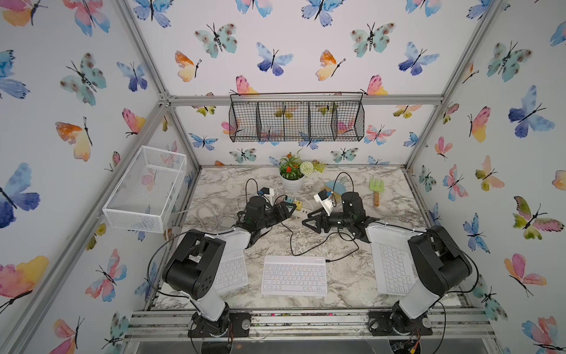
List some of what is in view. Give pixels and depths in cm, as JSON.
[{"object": "potted artificial plant", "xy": [292, 172], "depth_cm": 100.6}]
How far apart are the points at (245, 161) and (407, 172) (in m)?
0.92
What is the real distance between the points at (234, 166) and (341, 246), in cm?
72.1
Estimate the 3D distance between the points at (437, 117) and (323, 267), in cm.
83.6
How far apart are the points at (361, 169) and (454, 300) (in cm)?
69.1
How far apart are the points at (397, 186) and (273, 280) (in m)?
0.77
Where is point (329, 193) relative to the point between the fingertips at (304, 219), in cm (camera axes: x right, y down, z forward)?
8.6, -10.1, -6.7
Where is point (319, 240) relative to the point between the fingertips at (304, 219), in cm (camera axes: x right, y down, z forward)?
6.9, 10.6, 9.7
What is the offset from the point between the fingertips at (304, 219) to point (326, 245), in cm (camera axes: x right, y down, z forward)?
9.7, 12.3, 8.2
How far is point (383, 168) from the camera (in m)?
1.23
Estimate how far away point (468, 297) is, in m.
0.85
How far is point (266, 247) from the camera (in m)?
0.94
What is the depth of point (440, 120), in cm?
100.5
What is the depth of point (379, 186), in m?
1.14
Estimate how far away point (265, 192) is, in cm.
85.7
